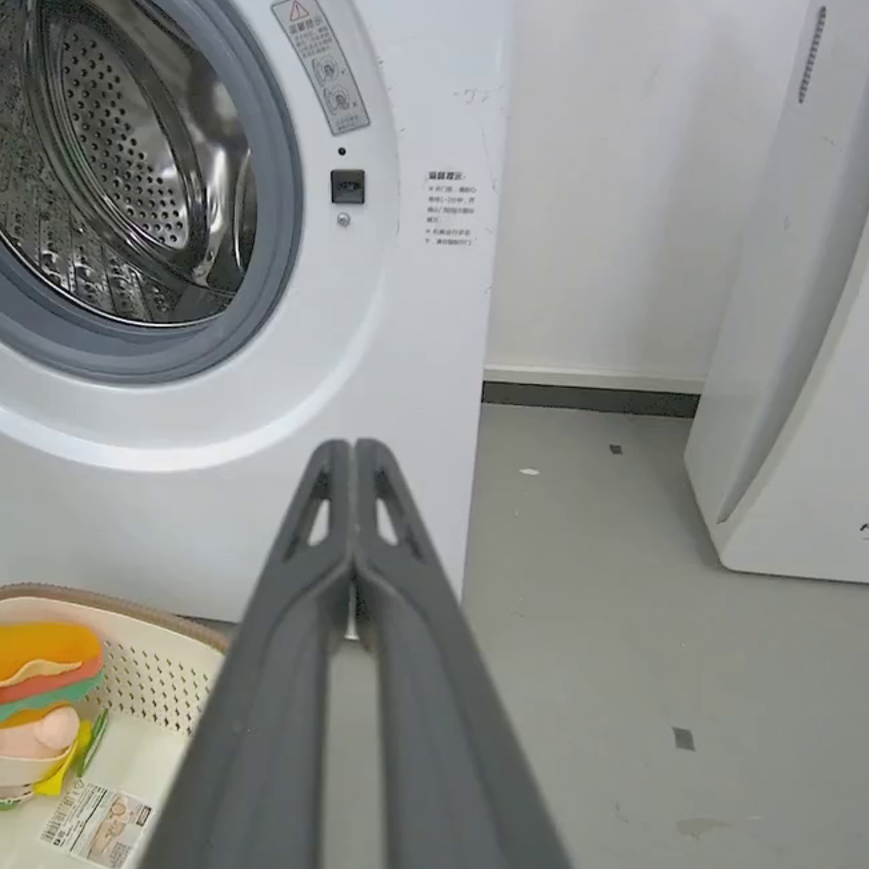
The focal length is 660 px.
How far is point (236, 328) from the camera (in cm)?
50.8
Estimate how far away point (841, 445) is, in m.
0.612
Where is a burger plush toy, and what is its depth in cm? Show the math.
Location: (1, 679)
Edges: (6, 624), (6, 808)
Size in pixels = 808 − 624 = 184 px
Real size ≈ 15.6 cm
Distance = focal length × real size / size in pixels = 660 × 15.6 / 184 = 56.0 cm
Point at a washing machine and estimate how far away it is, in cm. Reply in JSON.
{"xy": [60, 196], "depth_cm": 80.5}
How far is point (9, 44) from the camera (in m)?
0.735
